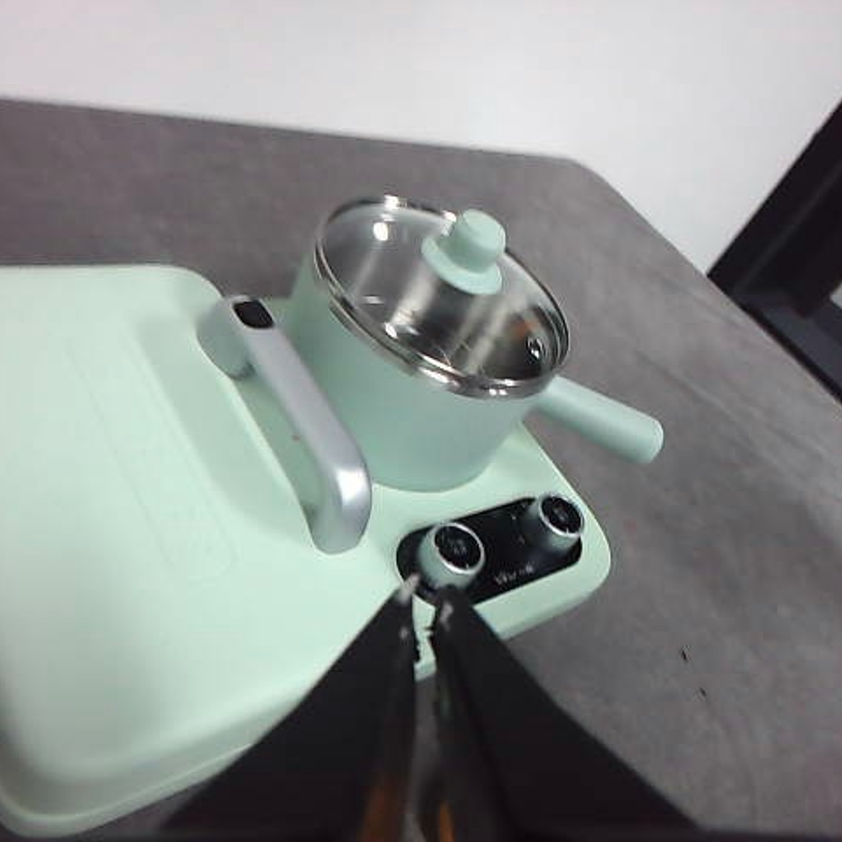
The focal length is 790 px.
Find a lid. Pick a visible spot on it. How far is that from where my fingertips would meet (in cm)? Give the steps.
Where the fingertips would meet: pixel (431, 613), depth: about 12.3 cm
Lid: pixel (425, 281), depth: about 44.6 cm
Forward = object depth - fingertip depth = 44.6 - 12.3 = 32.3 cm
Right of the fingertips: about -0.1 cm
Down from the fingertips: about -10.8 cm
Total distance = sqrt(forward^2 + right^2 + down^2) = sqrt(32.3^2 + (-0.1)^2 + (-10.8)^2) = 34.1 cm
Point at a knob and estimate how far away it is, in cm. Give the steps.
Position in the image: (449, 553)
Edges: (418, 555), (485, 555)
Apparent span = 485 - 418 = 67 px
Physical span: about 3.5 cm
Distance from the camera = focal length * physical span / apparent span = 790 * 3.5 / 67 = 41.3 cm
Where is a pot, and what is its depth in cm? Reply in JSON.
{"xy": [441, 376], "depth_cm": 38.8}
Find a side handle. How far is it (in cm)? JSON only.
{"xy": [242, 341], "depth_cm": 37.5}
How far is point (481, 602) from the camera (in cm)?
41.5
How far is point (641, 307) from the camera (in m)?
0.884
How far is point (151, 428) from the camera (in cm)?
35.9
